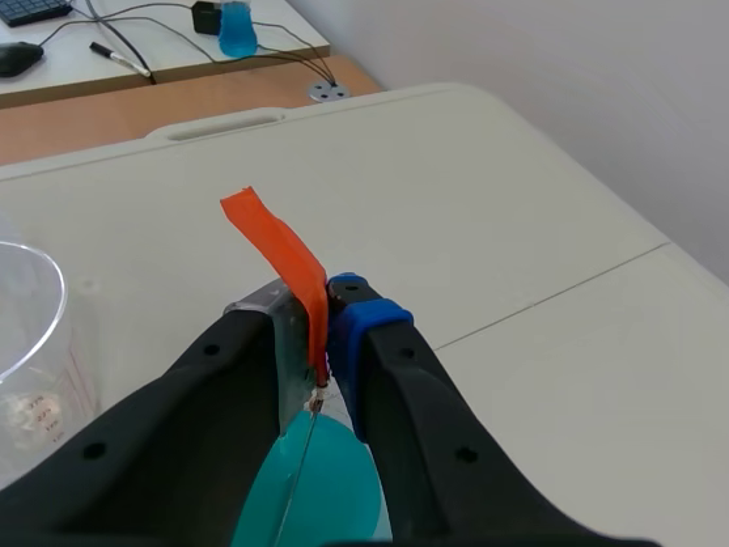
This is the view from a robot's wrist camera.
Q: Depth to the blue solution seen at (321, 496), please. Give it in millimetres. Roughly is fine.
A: The estimated depth of the blue solution seen at (321, 496) from the camera is 233 mm.
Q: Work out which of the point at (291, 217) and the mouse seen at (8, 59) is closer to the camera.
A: Between the point at (291, 217) and the mouse seen at (8, 59), the one more in the foreground is the point at (291, 217).
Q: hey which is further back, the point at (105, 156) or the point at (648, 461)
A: Between the point at (105, 156) and the point at (648, 461), the object deeper in the scene is the point at (105, 156).
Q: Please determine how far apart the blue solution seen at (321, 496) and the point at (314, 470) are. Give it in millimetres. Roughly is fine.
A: The blue solution seen at (321, 496) and the point at (314, 470) sit about 12 mm from each other.
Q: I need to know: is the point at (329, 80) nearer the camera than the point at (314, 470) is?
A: no
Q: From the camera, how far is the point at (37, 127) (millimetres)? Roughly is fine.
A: The range from the camera to the point at (37, 127) is 743 mm.
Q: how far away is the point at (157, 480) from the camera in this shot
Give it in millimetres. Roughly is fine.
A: In this image, the depth of the point at (157, 480) is roughly 69 mm.
